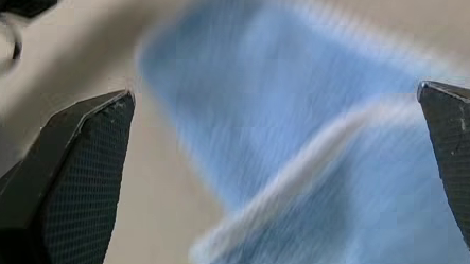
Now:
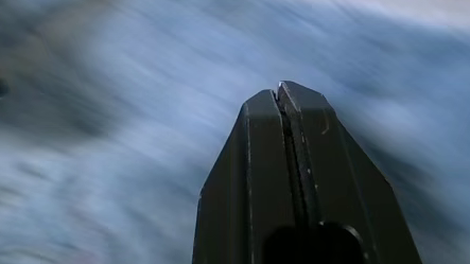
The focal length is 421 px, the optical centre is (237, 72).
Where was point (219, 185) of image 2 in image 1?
on the gripper
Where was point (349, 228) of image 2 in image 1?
on the gripper
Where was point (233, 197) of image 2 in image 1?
on the gripper
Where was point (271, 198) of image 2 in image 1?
on the gripper
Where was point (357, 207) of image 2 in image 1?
on the gripper
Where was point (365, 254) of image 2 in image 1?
on the gripper
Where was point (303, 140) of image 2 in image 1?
on the gripper
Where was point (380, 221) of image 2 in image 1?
on the gripper
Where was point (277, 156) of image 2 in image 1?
on the gripper
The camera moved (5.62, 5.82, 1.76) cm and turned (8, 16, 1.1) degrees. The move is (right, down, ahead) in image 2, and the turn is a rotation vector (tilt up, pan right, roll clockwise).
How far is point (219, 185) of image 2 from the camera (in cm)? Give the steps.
In image 1: it moves with the camera, so can't triangulate
Estimated depth ≈ 6.8 cm
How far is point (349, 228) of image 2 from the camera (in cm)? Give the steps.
In image 1: it moves with the camera, so can't triangulate
Estimated depth ≈ 5.8 cm
